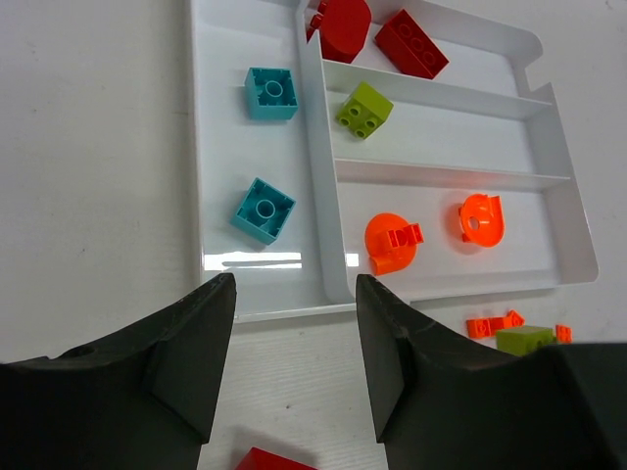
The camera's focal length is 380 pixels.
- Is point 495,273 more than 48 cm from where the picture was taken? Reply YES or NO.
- NO
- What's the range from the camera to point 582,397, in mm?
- 33 mm
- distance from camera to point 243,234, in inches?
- 10.4 in
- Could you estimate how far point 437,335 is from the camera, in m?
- 0.086 m
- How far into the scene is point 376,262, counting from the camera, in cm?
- 29.1 cm
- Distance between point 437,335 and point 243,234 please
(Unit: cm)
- 19.7 cm
